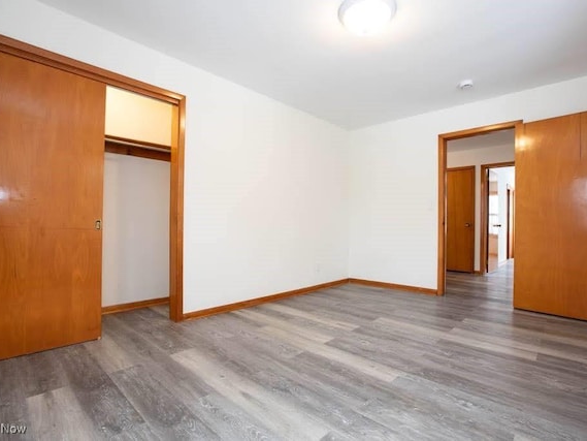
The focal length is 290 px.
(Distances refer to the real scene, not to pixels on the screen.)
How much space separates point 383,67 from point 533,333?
2906 millimetres

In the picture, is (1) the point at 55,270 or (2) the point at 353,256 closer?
(1) the point at 55,270

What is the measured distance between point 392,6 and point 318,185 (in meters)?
2.72

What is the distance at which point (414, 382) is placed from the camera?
5.98 ft

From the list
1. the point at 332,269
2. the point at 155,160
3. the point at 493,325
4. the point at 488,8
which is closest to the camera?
the point at 488,8

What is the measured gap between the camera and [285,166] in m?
4.03

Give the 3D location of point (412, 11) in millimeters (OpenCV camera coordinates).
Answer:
(878, -1540, 2155)

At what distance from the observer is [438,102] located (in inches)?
152

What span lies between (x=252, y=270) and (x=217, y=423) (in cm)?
219

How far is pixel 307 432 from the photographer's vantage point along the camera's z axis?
139cm

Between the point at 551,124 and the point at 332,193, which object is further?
the point at 332,193

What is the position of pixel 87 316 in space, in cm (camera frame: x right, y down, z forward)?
(-168, 78, 243)

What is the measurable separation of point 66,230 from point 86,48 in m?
1.47

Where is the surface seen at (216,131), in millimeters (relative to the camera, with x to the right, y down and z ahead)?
(-845, -970, 3232)

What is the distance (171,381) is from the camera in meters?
1.84

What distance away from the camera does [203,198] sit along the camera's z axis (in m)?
3.12

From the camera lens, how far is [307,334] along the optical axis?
2634 mm

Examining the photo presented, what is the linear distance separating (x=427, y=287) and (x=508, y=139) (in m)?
3.42

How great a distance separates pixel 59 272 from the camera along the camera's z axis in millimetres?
2305

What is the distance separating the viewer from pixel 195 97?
308cm

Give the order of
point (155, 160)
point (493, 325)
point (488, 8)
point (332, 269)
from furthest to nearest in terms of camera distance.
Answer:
point (332, 269) > point (155, 160) > point (493, 325) > point (488, 8)

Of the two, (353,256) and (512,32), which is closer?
(512,32)

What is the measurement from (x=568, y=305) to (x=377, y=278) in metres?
2.29
